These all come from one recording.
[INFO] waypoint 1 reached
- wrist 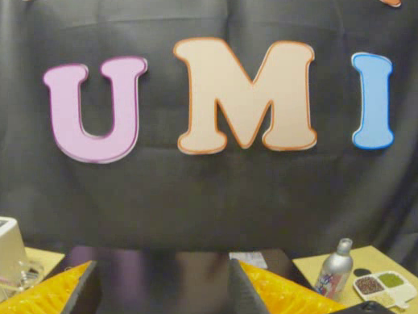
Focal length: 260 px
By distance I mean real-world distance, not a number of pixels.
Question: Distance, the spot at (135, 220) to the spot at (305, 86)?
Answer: 58.6 centimetres

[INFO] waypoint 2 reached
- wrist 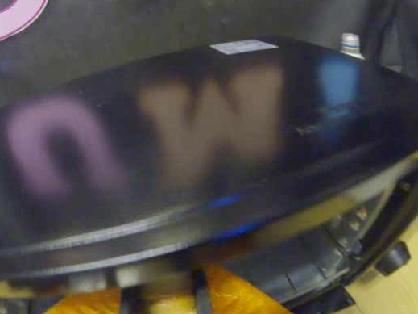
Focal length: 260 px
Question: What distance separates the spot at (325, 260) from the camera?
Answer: 19.8 centimetres

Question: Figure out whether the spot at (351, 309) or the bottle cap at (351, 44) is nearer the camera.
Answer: the spot at (351, 309)

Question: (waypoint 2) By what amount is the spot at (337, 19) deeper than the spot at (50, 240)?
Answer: 48.9 centimetres

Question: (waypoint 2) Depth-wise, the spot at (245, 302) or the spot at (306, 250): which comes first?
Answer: the spot at (245, 302)

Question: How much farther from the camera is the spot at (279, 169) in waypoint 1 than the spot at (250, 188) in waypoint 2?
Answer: 57.4 centimetres

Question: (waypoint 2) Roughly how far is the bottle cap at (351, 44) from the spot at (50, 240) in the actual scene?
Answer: 42.2 centimetres

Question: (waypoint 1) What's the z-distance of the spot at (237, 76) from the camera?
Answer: 60.6 centimetres

